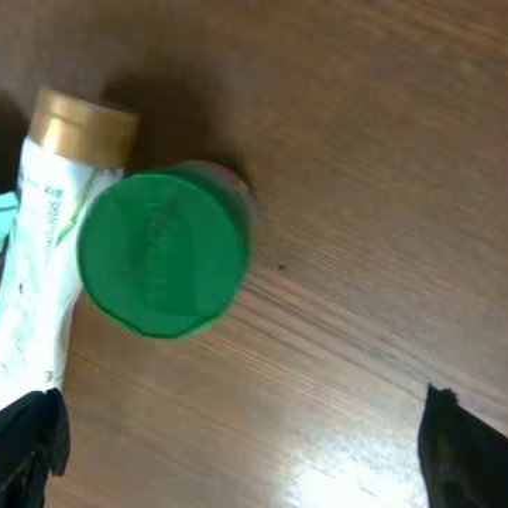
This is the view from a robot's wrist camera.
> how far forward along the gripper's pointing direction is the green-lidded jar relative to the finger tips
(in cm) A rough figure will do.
9
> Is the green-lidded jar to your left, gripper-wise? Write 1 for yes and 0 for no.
1
